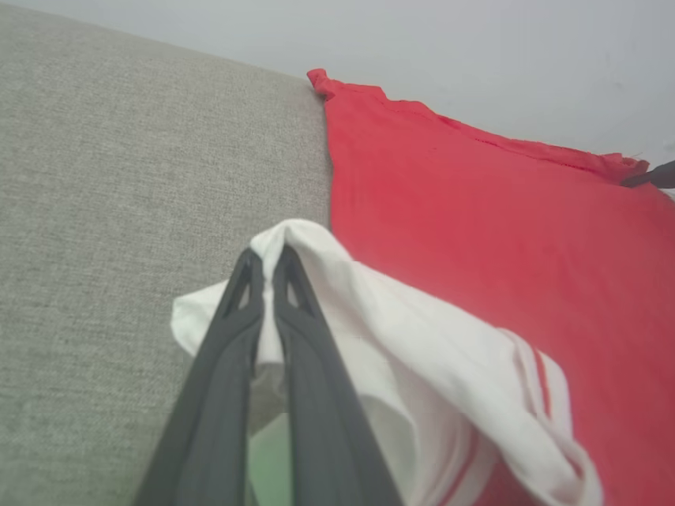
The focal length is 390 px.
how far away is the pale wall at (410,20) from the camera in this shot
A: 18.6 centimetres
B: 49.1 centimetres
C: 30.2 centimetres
B
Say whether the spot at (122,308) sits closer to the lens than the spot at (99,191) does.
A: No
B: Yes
B
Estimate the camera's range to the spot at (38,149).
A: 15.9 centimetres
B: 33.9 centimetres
A
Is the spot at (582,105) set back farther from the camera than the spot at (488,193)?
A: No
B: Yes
B
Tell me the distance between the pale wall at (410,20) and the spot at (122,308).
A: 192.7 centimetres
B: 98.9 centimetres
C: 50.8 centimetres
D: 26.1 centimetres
C
